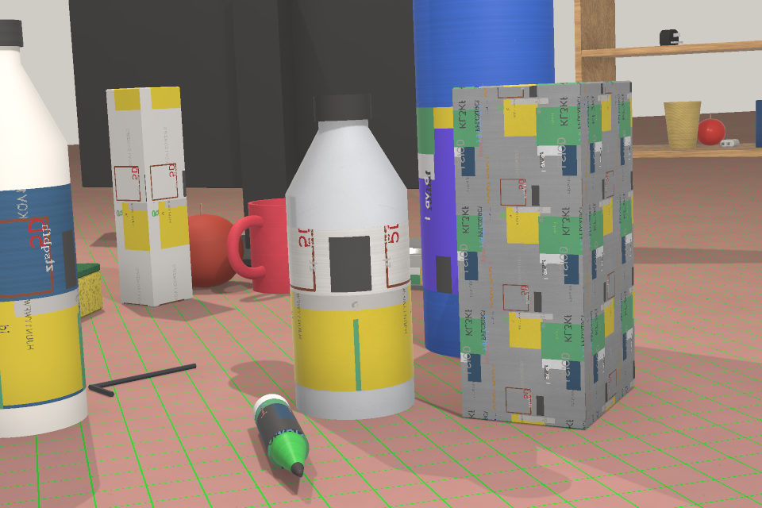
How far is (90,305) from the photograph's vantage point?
930 millimetres

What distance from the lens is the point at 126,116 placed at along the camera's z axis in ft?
3.091

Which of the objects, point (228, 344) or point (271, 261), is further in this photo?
point (271, 261)

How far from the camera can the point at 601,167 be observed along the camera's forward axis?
57.6cm

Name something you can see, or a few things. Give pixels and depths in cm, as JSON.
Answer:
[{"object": "hex key", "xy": [135, 378], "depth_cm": 70.2}]

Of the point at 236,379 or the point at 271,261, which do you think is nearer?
the point at 236,379

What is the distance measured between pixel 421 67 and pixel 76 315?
0.858 ft

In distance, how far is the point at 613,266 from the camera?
0.599 meters

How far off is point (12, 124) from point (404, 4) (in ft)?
2.001

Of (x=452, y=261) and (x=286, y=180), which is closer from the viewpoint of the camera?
(x=452, y=261)

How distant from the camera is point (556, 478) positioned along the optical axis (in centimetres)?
49.8

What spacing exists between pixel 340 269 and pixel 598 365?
13.7 centimetres

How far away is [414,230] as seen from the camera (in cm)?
141.3

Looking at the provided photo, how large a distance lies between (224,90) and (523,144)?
28.90 inches

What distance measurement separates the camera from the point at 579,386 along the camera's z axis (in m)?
0.563

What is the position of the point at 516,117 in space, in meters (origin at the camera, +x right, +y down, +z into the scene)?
(0.065, -0.065, 0.559)

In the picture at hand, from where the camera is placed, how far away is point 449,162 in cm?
71.5

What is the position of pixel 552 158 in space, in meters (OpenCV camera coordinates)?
(0.081, -0.045, 0.554)
